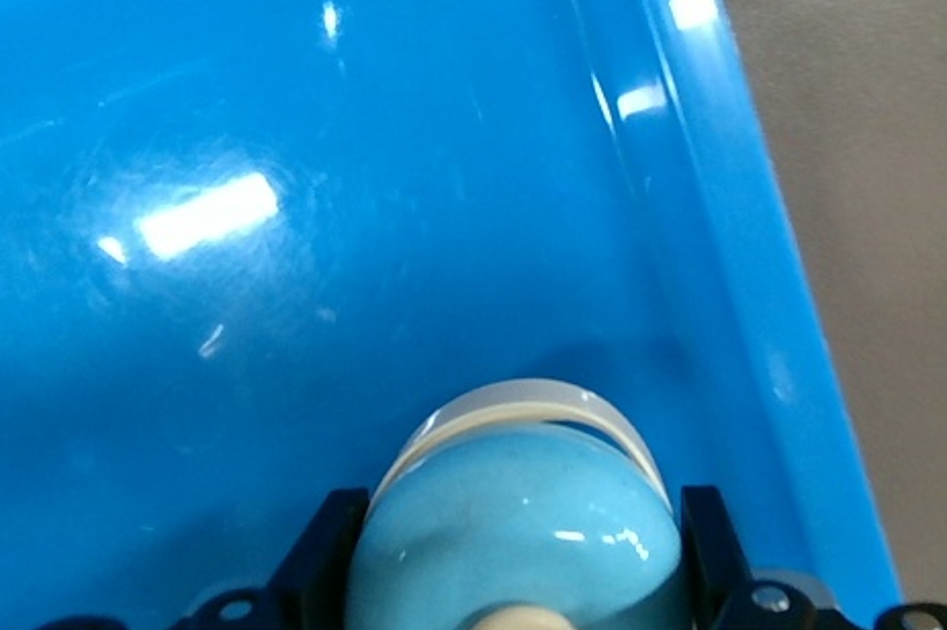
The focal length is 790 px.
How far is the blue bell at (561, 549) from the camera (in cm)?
12.1
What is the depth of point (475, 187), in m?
0.173
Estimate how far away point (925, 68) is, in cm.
17.2
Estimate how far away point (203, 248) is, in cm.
17.7
